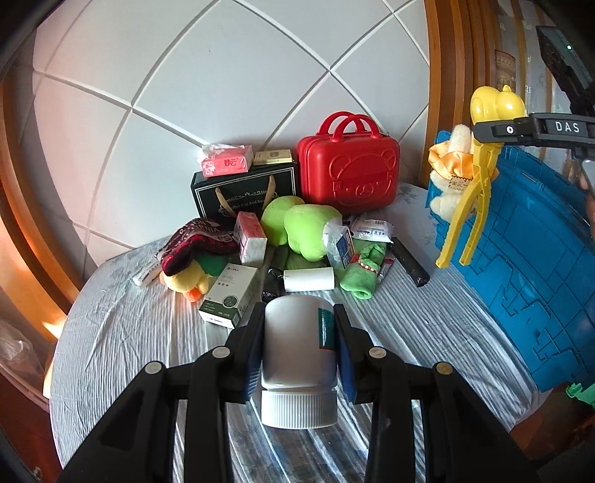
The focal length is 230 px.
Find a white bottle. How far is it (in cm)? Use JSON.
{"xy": [298, 351], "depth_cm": 8.6}
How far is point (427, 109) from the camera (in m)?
0.74
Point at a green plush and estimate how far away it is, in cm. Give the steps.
Location: (304, 220)
Opposite edges: (297, 253), (318, 205)
Apparent size = sqrt((318 - 297)^2 + (253 - 205)^2) = 52 px
Real size: about 12.0 cm
Distance from the camera = focal length * real size / apparent size = 230 * 12.0 / 52 = 53.1 cm
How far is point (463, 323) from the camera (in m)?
0.36
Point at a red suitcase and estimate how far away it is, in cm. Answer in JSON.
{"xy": [350, 171], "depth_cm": 55.5}
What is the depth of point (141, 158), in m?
0.51
